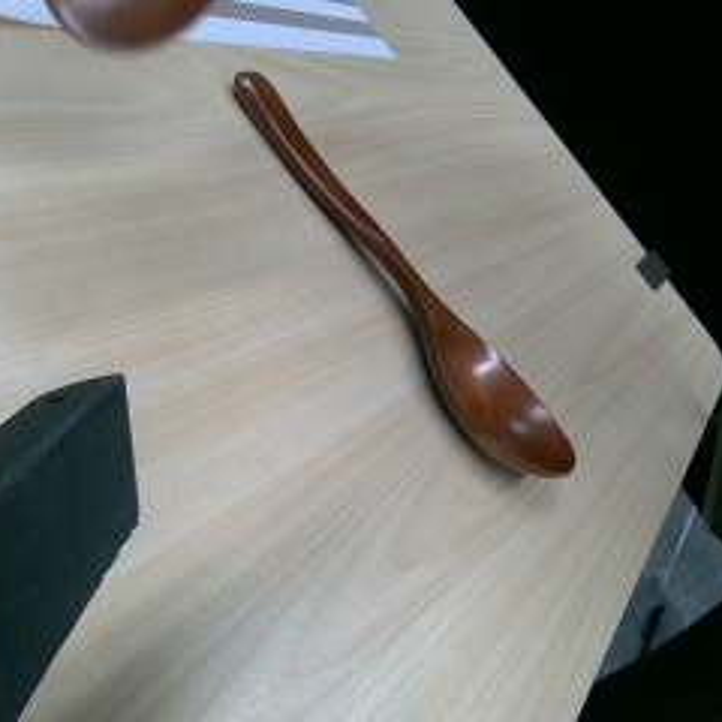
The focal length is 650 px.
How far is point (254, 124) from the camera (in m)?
0.237
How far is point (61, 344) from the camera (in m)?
0.147
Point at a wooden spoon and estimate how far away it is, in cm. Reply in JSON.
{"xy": [506, 422], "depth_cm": 21.2}
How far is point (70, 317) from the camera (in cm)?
15.2
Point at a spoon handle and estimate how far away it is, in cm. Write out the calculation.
Position in the image: (263, 106)
Edge pixels: (238, 74), (421, 309)
Span in pixels = √((421 − 238)² + (309 − 74)²) = 298 px
Physical span ≈ 10.8 cm
Depth = focal length × physical span ÷ span in pixels = 650 × 10.8 ÷ 298 = 23.6 cm
